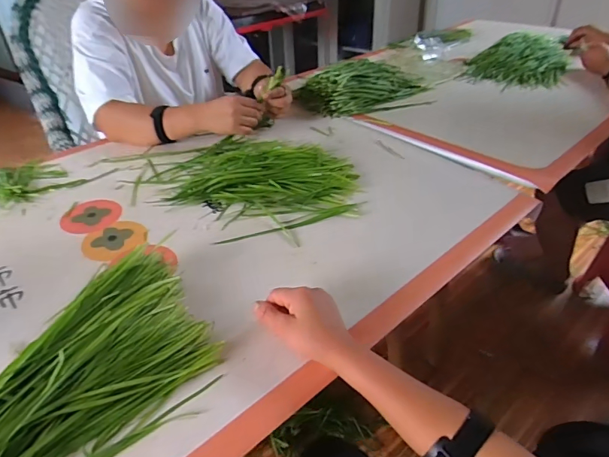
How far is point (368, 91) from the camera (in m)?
1.056
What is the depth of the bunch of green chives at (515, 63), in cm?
122.8
